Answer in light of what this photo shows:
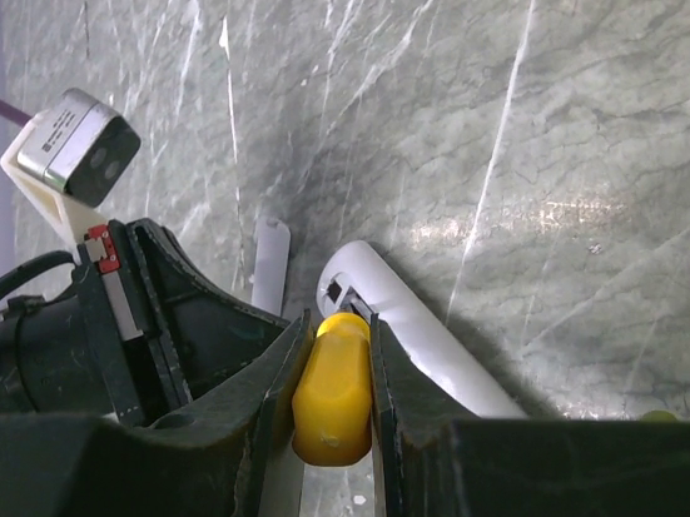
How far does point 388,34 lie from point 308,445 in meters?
0.204

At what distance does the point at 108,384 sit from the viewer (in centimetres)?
19.7

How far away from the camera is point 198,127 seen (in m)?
0.352

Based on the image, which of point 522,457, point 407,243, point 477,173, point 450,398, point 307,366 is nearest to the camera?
point 522,457

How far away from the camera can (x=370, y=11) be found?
0.245 metres

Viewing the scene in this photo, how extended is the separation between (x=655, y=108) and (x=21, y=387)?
26.1 centimetres

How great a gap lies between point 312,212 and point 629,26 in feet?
0.547

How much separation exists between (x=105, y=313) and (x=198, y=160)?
0.178m

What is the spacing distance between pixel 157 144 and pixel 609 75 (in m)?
0.329

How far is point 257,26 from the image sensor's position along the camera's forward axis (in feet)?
1.003

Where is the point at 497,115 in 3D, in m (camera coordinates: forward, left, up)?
(0.200, -0.062, 0.058)

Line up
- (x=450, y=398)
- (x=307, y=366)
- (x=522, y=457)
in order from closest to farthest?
1. (x=522, y=457)
2. (x=450, y=398)
3. (x=307, y=366)

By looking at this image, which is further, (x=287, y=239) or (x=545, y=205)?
(x=287, y=239)

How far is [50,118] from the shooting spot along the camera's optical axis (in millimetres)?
207

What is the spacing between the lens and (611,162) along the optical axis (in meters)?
0.171

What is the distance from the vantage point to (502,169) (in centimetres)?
19.8

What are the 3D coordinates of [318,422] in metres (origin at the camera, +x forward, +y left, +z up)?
(0.095, 0.005, -0.032)

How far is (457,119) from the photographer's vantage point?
213 mm

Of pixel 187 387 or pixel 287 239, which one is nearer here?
pixel 187 387

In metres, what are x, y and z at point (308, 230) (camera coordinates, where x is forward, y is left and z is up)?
(0.276, 0.020, 0.015)

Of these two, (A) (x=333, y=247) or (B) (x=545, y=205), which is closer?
(B) (x=545, y=205)

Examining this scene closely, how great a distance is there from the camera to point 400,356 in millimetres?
111

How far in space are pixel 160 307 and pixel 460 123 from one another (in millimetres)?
151
